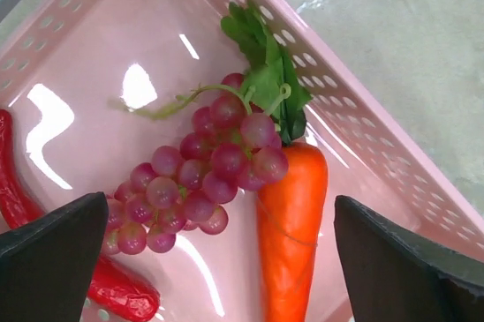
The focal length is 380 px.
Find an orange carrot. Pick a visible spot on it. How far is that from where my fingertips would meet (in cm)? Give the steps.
Where the fingertips would meet: pixel (219, 202), depth: about 14.8 cm
Orange carrot: pixel (291, 198), depth: about 21.9 cm
Forward = object depth - fingertip depth = 21.9 - 14.8 = 7.1 cm
Right of the fingertips: about 3.8 cm
Down from the fingertips: about 1.0 cm
Distance = sqrt(forward^2 + right^2 + down^2) = sqrt(7.1^2 + 3.8^2 + 1.0^2) = 8.1 cm
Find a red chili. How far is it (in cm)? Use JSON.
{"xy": [119, 289], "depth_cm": 23.4}
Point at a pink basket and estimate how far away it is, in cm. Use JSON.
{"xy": [122, 38], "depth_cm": 23.4}
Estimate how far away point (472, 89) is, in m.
0.28
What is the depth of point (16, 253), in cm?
8.7
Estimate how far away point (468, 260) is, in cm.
8.6
